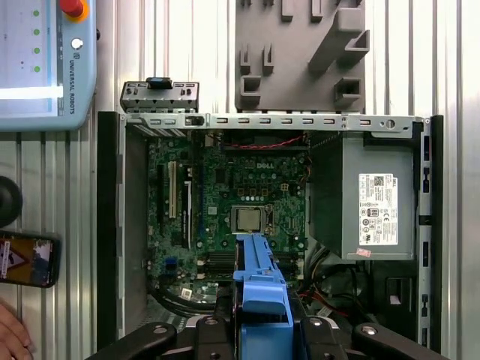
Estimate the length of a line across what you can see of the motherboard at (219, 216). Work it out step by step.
Real size ≈ 24.0 cm
Edges: (148, 216), (304, 218)
Apparent size = √((304 - 148)² + (218 - 216)²) = 156 px
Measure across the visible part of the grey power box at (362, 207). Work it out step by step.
Real size ≈ 13.4 cm
Edges: (362, 134), (362, 259)
Apparent size = 259 - 134 = 125 px
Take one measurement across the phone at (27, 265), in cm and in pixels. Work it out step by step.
Real size ≈ 8.1 cm
Edges: (25, 285), (31, 234)
Apparent size = √((31 - 25)² + (285 - 234)²) = 51 px
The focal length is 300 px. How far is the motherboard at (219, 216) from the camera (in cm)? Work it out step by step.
Distance from the camera = focal length × real size / apparent size = 300 × 24.0 / 156 = 46.2 cm
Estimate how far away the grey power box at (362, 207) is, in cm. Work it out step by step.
Distance from the camera = focal length × real size / apparent size = 300 × 13.4 / 125 = 32.2 cm
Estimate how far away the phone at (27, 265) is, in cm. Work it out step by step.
Distance from the camera = focal length × real size / apparent size = 300 × 8.1 / 51 = 47.6 cm
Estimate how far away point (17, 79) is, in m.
0.44
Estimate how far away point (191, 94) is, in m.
0.34
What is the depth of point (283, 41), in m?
0.47
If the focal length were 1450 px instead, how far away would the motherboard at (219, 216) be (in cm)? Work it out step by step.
Distance from the camera = focal length × real size / apparent size = 1450 × 24.0 / 156 = 223.1 cm
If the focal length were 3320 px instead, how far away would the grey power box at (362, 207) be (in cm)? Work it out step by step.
Distance from the camera = focal length × real size / apparent size = 3320 × 13.4 / 125 = 355.9 cm
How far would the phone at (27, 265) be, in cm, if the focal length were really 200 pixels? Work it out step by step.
Distance from the camera = focal length × real size / apparent size = 200 × 8.1 / 51 = 31.8 cm
